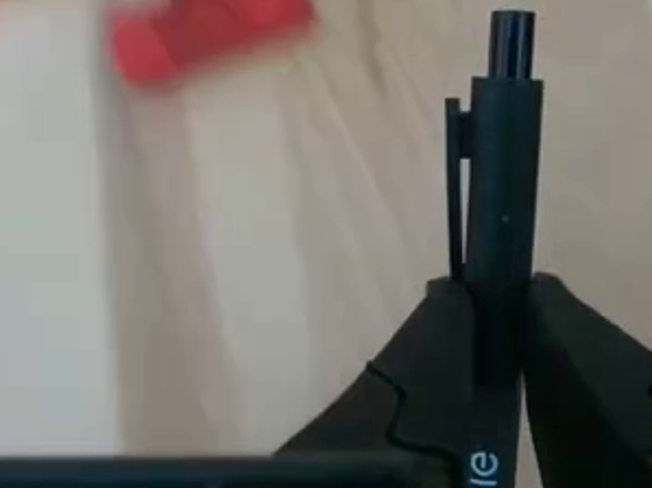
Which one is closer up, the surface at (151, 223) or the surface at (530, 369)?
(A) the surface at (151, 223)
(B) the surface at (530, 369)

(B) the surface at (530, 369)

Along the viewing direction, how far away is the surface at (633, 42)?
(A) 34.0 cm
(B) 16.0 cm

(B) 16.0 cm

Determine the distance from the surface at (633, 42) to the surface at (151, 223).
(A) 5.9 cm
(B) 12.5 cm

(B) 12.5 cm

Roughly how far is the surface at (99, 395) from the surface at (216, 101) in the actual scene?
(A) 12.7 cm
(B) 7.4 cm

(B) 7.4 cm

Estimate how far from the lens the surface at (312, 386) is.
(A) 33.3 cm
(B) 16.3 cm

(B) 16.3 cm

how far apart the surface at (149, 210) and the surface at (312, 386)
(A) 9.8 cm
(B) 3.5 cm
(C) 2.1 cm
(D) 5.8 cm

(D) 5.8 cm

